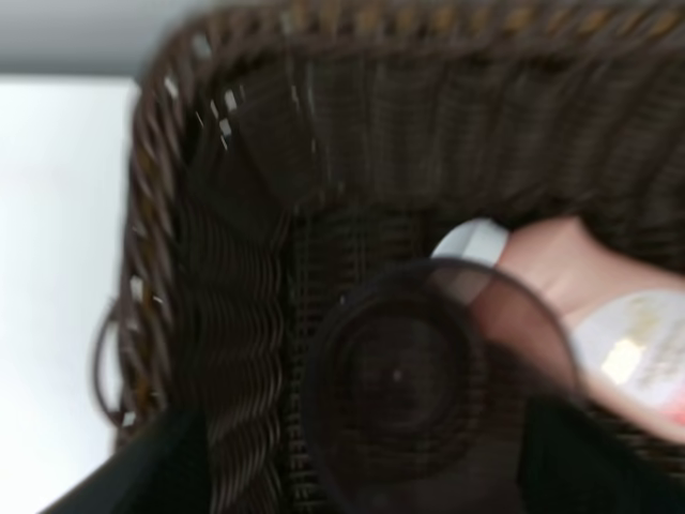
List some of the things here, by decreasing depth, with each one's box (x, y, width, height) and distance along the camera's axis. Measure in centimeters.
brown wicker basket: [101, 0, 584, 513]; 22.7 cm
pink bottle: [433, 217, 252, 226]; 22.5 cm

